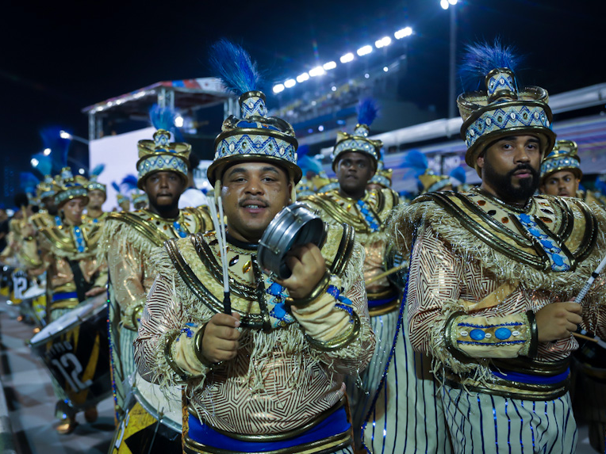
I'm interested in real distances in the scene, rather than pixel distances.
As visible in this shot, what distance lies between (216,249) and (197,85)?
2199 centimetres

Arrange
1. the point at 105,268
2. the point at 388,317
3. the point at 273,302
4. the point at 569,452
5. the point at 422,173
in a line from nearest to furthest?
the point at 273,302 → the point at 569,452 → the point at 388,317 → the point at 105,268 → the point at 422,173

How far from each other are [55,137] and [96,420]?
189 inches

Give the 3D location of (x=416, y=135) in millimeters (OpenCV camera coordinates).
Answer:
(3073, -2503, 13466)

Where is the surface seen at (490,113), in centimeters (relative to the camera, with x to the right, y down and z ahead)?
(92, -55, 242)

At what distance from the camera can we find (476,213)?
237 cm

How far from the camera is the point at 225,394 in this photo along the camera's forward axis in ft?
6.20

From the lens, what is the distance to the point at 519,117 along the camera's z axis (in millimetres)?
2378

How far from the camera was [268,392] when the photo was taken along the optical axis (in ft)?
6.11

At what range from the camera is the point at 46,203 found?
8.10 meters

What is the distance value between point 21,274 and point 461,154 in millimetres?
9842

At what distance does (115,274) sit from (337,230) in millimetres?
2472

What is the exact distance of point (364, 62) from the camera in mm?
22987

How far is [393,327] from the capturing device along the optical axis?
457 centimetres

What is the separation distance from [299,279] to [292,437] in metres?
0.75

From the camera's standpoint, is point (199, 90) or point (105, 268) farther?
point (199, 90)

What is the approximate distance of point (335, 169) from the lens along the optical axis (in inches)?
216

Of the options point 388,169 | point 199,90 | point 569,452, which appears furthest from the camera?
point 199,90

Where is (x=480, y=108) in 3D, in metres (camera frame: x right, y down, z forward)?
(0.89, -0.60, 2.49)

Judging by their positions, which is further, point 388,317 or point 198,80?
point 198,80

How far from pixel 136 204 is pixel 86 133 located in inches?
1219

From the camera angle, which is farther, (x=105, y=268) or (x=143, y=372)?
(x=105, y=268)

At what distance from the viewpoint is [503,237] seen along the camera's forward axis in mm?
2301
